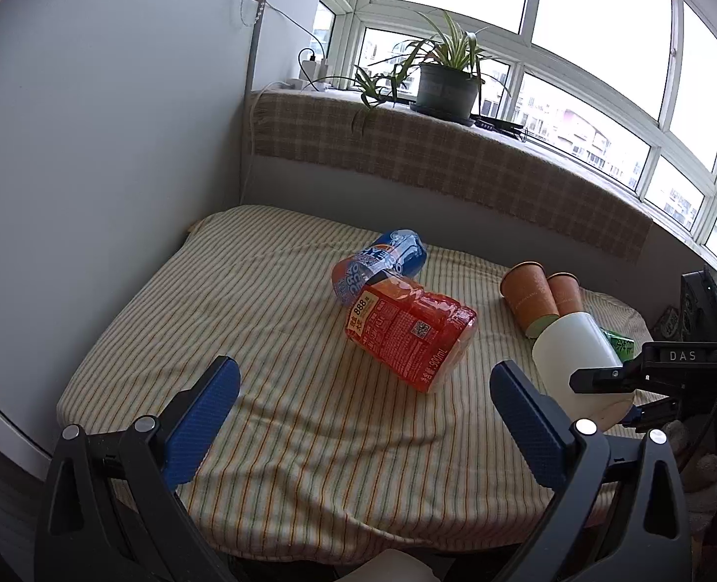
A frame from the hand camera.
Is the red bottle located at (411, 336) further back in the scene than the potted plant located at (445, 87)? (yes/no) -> No.
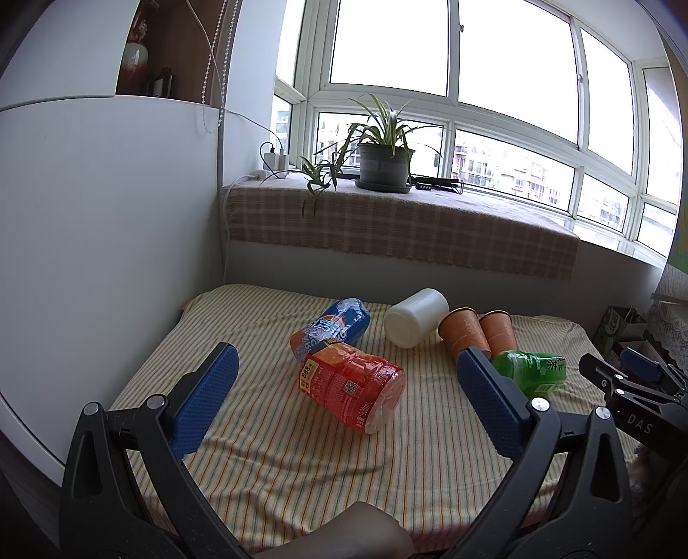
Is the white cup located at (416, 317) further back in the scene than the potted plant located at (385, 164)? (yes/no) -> No.
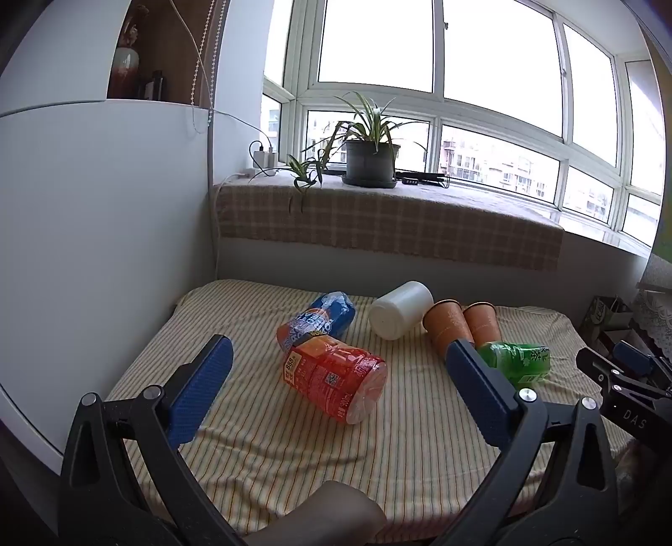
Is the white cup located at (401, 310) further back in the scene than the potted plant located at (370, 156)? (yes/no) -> No.
